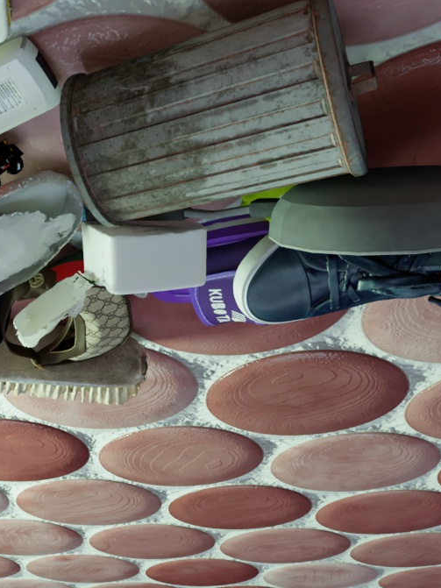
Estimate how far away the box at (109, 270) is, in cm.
72.9
